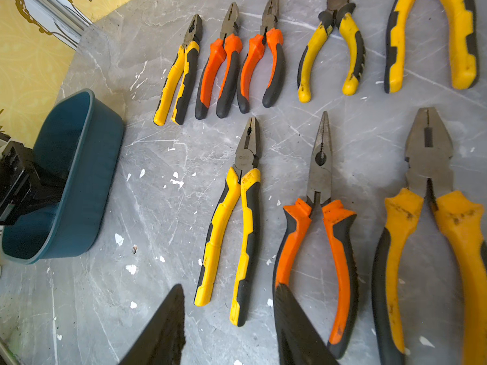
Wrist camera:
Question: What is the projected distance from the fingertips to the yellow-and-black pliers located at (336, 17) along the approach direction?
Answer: 20 centimetres.

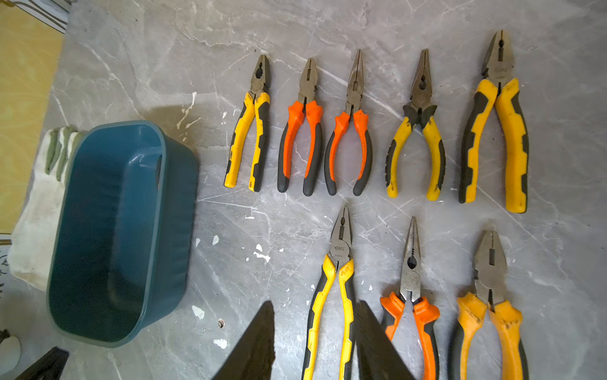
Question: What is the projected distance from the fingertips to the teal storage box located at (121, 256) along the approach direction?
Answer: 18 centimetres.

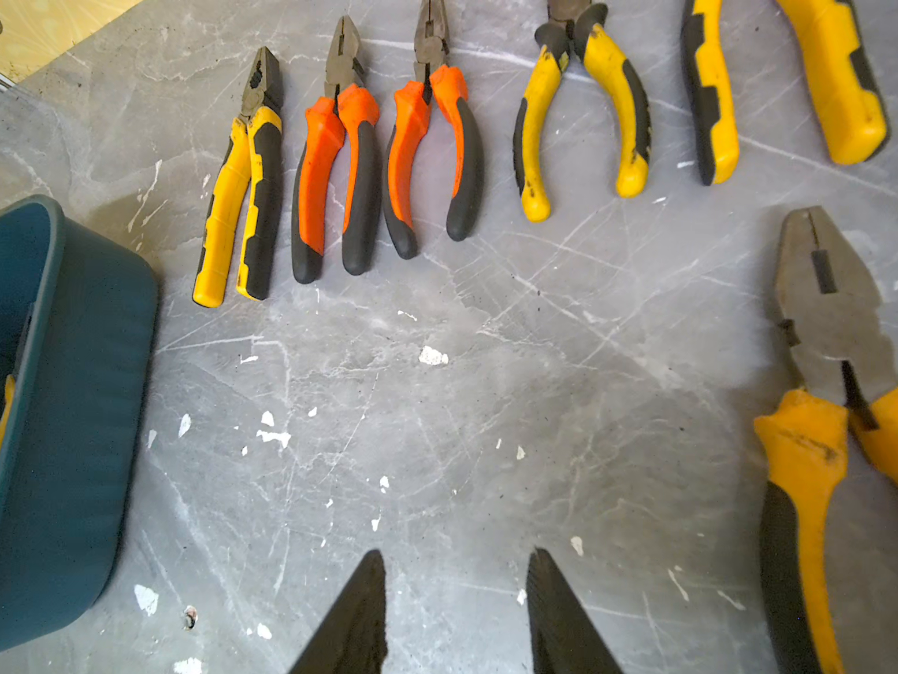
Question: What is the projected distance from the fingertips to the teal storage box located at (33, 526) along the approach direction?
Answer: 7 centimetres.

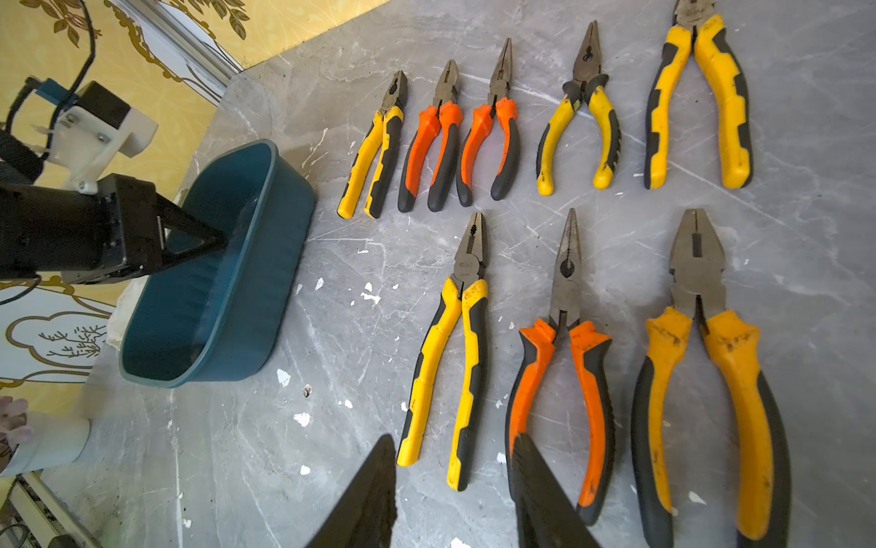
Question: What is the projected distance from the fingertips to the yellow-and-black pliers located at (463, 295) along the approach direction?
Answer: 13 centimetres.

